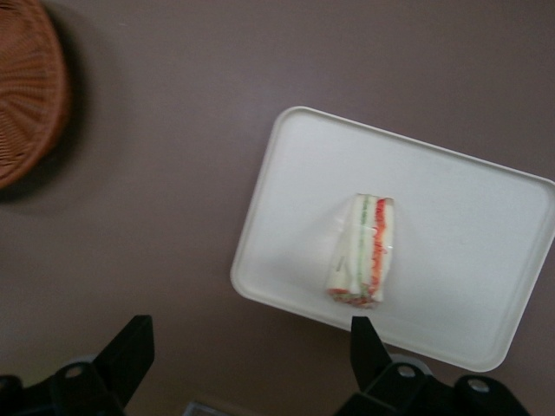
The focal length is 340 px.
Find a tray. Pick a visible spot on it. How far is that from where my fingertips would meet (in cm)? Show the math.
Where the fingertips would meet: at (254, 320), depth ≈ 16.3 cm
Tray: at (468, 225), depth ≈ 43.1 cm
Forward = object depth - fingertip depth = 43.1 - 16.3 = 26.8 cm
Right of the fingertips ≈ 25.6 cm
Down from the fingertips ≈ -3.5 cm
Straight-line distance = sqrt(forward^2 + right^2 + down^2) = sqrt(26.8^2 + 25.6^2 + (-3.5)^2) = 37.2 cm
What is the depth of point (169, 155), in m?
0.460
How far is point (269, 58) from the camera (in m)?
0.437
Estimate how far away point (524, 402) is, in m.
0.446
